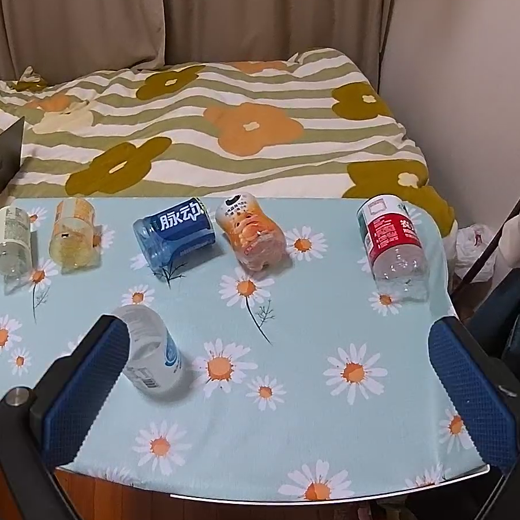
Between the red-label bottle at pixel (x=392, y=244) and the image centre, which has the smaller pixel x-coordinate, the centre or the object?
the centre
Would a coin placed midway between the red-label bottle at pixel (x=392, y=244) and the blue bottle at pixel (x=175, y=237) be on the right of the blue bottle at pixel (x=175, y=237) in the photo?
yes
